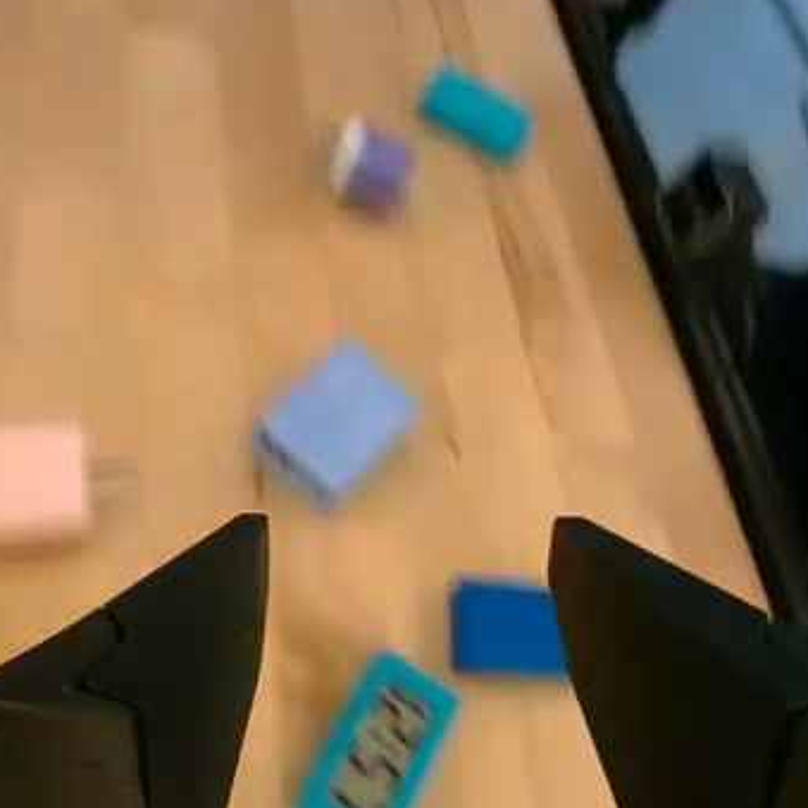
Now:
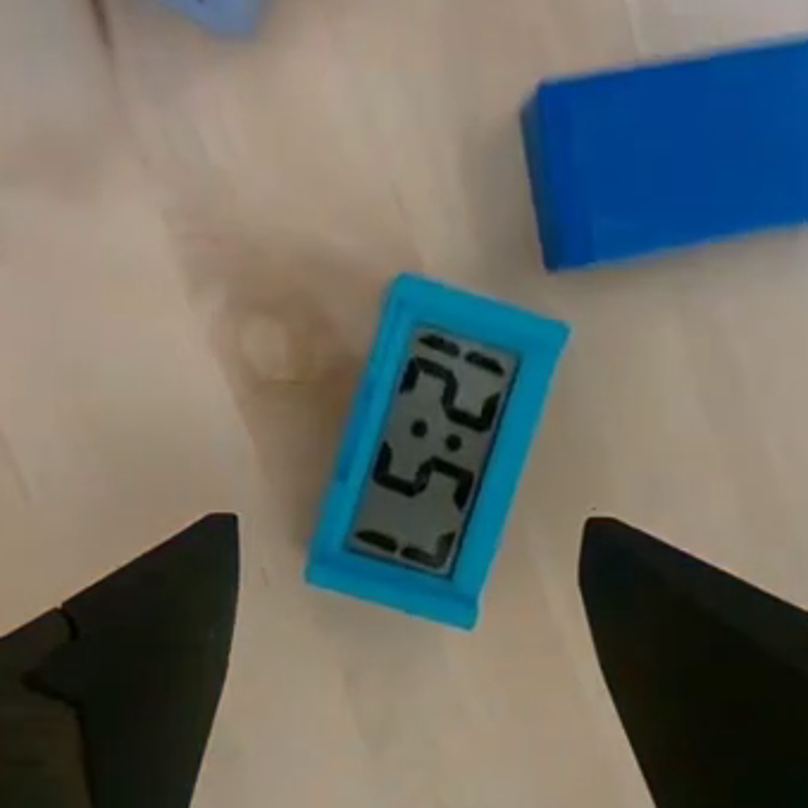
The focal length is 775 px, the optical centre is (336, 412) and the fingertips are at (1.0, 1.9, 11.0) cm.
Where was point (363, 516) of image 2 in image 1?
[338, 780]
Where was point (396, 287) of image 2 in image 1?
[382, 655]
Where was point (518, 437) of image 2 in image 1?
[428, 756]
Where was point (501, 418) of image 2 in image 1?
[419, 744]
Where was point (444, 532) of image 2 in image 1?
[379, 805]
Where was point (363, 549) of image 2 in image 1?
[333, 801]
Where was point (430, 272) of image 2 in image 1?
[397, 653]
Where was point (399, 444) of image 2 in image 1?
[365, 744]
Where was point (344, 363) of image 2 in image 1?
[340, 693]
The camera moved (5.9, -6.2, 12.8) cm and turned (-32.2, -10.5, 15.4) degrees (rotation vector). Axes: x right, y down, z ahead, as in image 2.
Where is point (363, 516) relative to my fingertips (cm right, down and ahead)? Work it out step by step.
Match in image 1: (338, 780)
Lens distortion: small
Corrected for the turn = (338, 780) rotated by (32.2, 10.5, -15.4) degrees = (512, 295)
Parallax in y = 295 − 516 = -221 px
Pixels from centre = 295 − 412 = -117 px
Depth = (focal length × move down − pixels from centre × move ahead) / parallax = (775 × (-6.2) − (-117) × 12.8) / (-221) = (-4805 − (-1497.6)) / (-221) = -3307.4 / (-221) = 15.0 cm
Right of the camera = (x − centre x) × depth / focal length = (363 − 336) × 15.0 / 775 = 0.5 cm
Down from the camera = (y − centre y) × depth / focal length = (516 − 412) × 15.0 / 775 = 2.0 cm
Offset = (right, down, depth) − fingertips = (0.5, 2.0, 15.0) − (1.0, 1.9, 11.0) = (-0.5, 0.1, 4.0) cm
Is that point where the fingertips would close? no
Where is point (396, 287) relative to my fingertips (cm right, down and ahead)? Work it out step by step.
Match in image 1: (382, 655)
Lens distortion: small
Corrected for the turn = (382, 655) rotated by (32.2, 10.5, -15.4) degrees = (534, 170)
Parallax in x = 534 − 396 = 138 px
Pixels from centre = 534 − 336 = 198 px
Depth = (focal length × move right − pixels from centre × move ahead) / parallax = (775 × 5.9 − 198 × 12.8) / 138 = (4572.5 − 2534.4) / 138 = 2038.1 / 138 = 14.8 cm
Right of the camera = (x − centre x) × depth / focal length = (396 − 336) × 14.8 / 775 = 1.1 cm
Down from the camera = (y − centre y) × depth / focal length = (287 − 412) × 14.8 / 775 = -2.4 cm
Offset = (right, down, depth) − fingertips = (1.1, -2.4, 14.8) − (1.0, 1.9, 11.0) = (0.1, -4.3, 3.8) cm
Is that point where the fingertips would close? no
